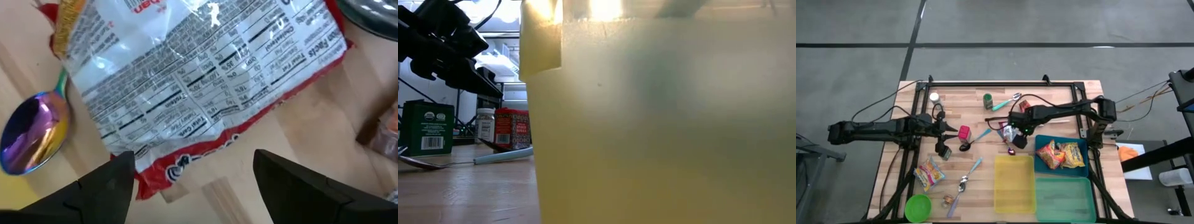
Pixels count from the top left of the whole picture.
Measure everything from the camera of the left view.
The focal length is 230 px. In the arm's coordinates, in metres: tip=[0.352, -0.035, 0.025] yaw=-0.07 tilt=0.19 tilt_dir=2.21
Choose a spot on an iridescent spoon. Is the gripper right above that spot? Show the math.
Iridescent spoon: pixel (28, 140)
Going straight down, the gripper lands at: (199, 160)
Gap right in the picture ~ -0.101 m
Gap up in the picture ~ 0.005 m
Picture right, in the arm's axes = (cos(yaw), sin(yaw)) = (cos(-0.07), sin(-0.07)) = (0.998, -0.070)
Picture up, in the arm's axes = (-sin(yaw), cos(yaw)) = (0.070, 0.998)
Move = gap right * picture right + gap up * picture up = -0.101 * (0.998, -0.070) + 0.005 * (0.070, 0.998) = (-0.100, 0.012) m
Target = tip + move = (0.352, -0.035) + (-0.100, 0.012) = (0.252, -0.023) m
Length of the move = sqrt((-0.100)**2 + 0.012**2) = 0.101 m
Lined up (within 0.02 m)? 0.101 >= 0.02, so no
